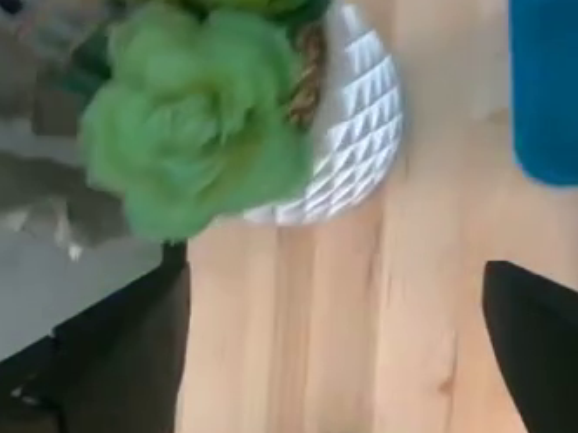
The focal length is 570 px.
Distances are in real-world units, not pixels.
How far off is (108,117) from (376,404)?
0.227m

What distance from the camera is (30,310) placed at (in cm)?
158.3

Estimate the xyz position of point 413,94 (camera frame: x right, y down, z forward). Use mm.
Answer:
(75, -73, 337)

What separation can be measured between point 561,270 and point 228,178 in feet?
0.632

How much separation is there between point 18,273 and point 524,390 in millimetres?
1723

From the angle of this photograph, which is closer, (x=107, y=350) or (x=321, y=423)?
(x=107, y=350)

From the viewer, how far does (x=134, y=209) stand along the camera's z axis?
22.9 cm

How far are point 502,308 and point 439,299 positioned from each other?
0.772ft

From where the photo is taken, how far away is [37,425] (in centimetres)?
5.5

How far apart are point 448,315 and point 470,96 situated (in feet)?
0.415

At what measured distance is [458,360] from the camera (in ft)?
1.054

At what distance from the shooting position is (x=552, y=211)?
0.993 ft

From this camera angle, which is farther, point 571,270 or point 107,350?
point 571,270

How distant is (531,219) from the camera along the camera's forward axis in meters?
0.307

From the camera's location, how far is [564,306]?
0.273ft

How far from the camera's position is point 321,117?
0.226 meters

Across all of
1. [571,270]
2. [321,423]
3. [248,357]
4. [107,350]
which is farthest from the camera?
[248,357]

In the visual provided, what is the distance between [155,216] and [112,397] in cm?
16.0

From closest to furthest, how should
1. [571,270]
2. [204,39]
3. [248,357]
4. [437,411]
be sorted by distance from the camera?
[204,39]
[571,270]
[437,411]
[248,357]

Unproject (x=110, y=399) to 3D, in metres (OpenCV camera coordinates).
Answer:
(-0.022, 0.022, 0.071)

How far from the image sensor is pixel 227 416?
383 millimetres

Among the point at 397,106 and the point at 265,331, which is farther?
the point at 265,331

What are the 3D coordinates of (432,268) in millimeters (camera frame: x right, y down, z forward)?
(83, 30, 329)
